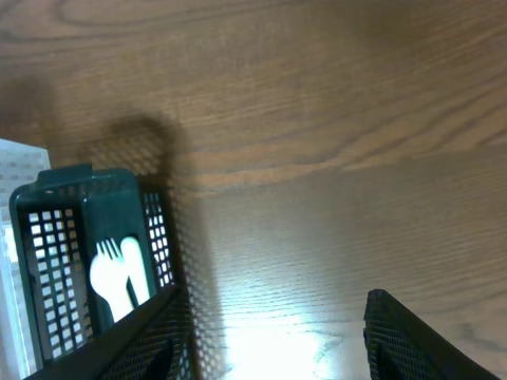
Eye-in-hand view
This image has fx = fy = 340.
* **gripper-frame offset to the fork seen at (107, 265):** Left: 7.5 inches, down: 6.6 inches, forward: 9.5 inches
